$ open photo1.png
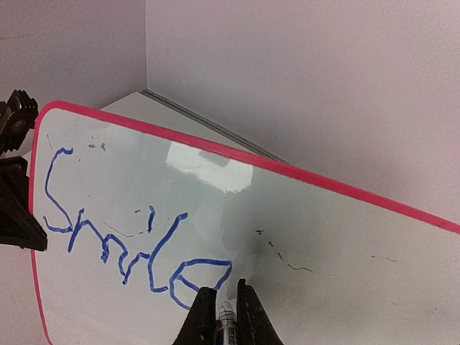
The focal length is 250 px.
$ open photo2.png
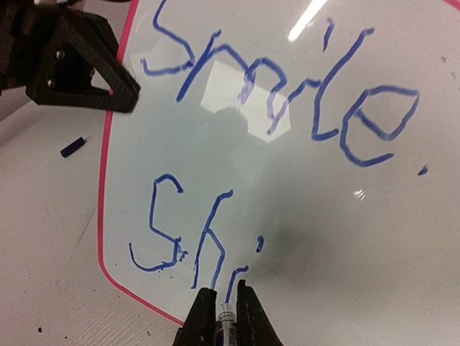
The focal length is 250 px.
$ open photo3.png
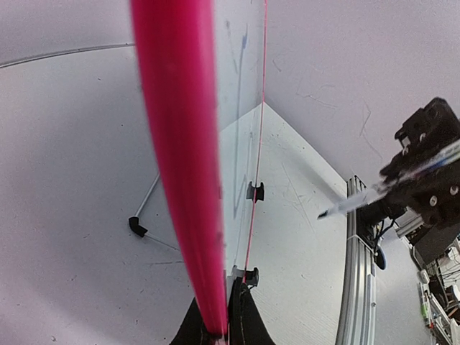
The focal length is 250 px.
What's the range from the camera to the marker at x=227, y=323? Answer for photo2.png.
7.8 cm
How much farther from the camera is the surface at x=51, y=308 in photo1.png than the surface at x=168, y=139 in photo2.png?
3.3 cm
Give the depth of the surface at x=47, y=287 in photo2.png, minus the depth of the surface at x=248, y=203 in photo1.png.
8.5 cm
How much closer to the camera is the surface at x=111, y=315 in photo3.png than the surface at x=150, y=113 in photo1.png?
41.2 cm
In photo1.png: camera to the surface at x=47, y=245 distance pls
17.1 cm
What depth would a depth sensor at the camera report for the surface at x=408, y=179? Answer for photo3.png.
11.9 cm
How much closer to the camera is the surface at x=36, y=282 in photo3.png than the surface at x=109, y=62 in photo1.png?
39.9 cm
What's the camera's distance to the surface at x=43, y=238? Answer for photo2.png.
25.4 cm
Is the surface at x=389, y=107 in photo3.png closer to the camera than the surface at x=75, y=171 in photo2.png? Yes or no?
No
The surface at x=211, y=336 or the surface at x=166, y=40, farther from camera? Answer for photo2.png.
The surface at x=166, y=40
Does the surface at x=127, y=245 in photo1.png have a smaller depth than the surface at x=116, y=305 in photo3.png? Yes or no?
Yes
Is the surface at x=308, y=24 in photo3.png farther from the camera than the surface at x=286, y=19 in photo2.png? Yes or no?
Yes
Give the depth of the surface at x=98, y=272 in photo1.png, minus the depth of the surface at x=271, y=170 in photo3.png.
-34.6 cm
